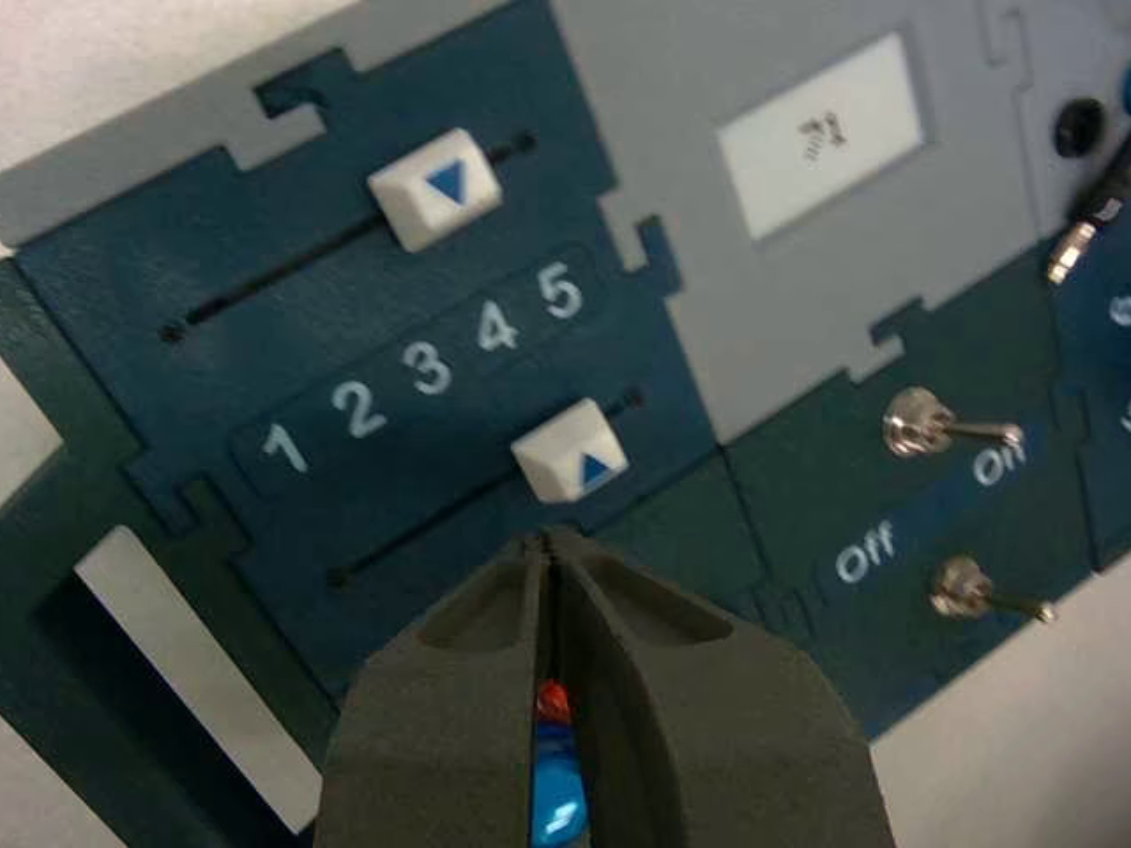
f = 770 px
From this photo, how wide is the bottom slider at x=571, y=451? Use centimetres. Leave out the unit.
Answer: 1.9
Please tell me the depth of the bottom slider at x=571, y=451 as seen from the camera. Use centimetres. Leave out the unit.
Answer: 14.3
